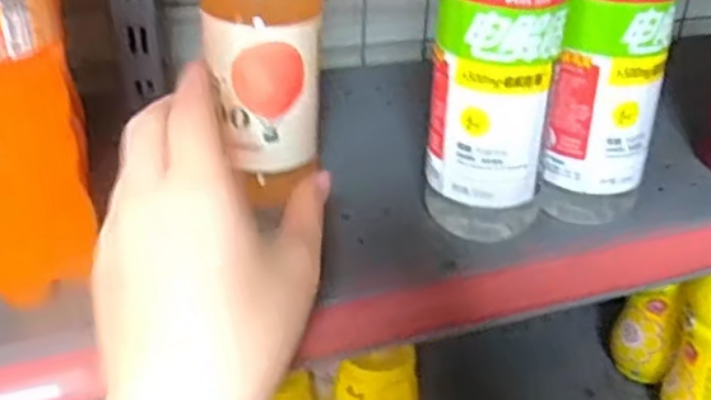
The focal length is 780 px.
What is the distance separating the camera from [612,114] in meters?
0.400

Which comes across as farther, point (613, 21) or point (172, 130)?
point (613, 21)

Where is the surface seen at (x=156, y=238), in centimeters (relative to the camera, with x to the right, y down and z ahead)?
(-7.2, 1.4, 29.4)

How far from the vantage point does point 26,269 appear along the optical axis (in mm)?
366

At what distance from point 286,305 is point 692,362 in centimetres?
45.6

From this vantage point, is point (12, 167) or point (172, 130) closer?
point (172, 130)

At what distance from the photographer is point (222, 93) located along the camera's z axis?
41.3cm

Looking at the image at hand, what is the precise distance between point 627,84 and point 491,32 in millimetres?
87

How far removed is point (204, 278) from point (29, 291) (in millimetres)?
125

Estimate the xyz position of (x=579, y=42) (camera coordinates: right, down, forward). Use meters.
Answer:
(0.114, -0.080, 0.386)

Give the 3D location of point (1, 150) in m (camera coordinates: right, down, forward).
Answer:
(-0.146, -0.021, 0.342)

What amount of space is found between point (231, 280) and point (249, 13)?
17.0cm

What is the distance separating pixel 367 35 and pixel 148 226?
381 mm

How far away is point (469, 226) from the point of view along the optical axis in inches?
17.20

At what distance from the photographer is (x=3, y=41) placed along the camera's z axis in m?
0.309

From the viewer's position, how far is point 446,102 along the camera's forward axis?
394 mm

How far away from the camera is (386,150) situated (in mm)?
547

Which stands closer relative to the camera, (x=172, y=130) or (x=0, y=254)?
(x=172, y=130)

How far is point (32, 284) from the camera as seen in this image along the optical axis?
0.369 m

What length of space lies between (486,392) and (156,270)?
0.520m

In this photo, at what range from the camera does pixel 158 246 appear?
0.960ft
